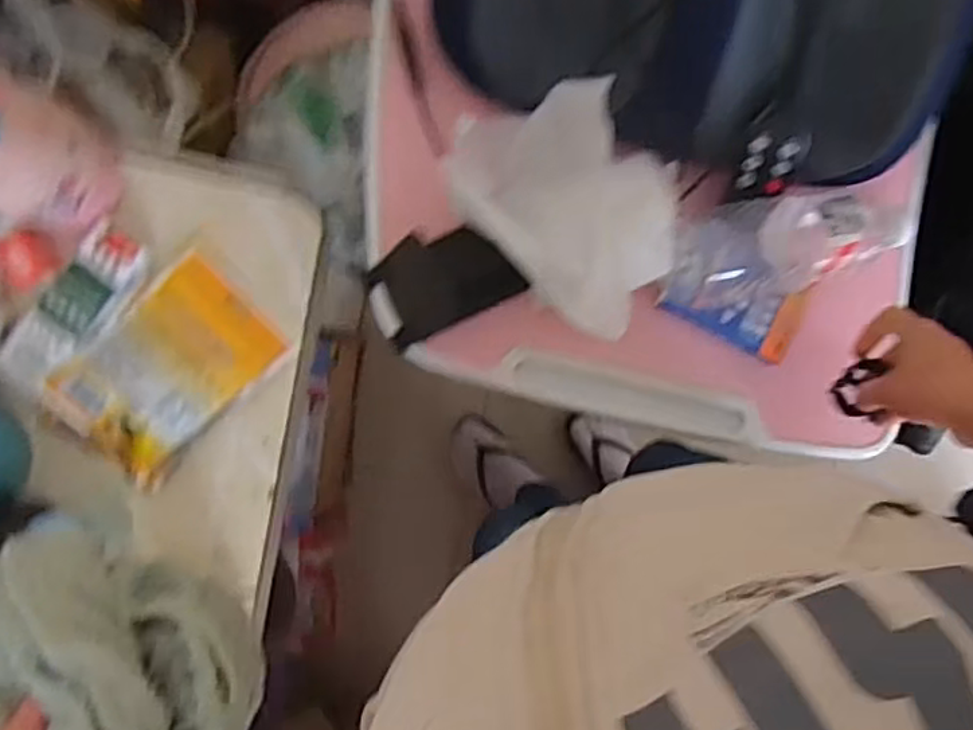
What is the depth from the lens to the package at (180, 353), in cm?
65.4
